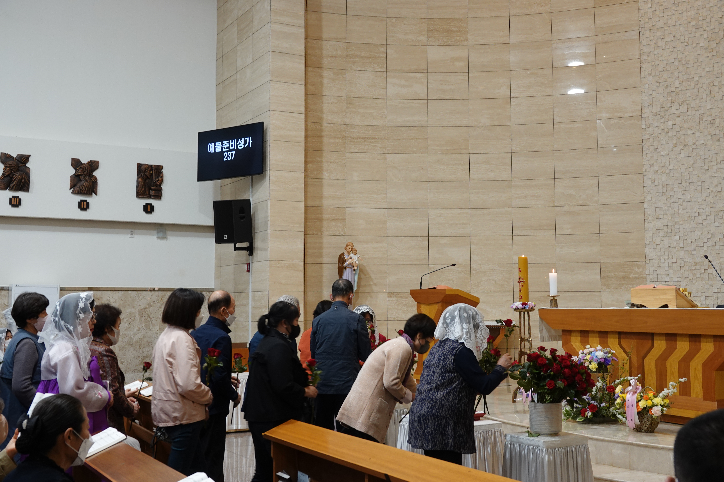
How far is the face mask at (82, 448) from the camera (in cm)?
272.0
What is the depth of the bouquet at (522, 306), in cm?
840.0
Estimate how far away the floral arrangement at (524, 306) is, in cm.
840.0
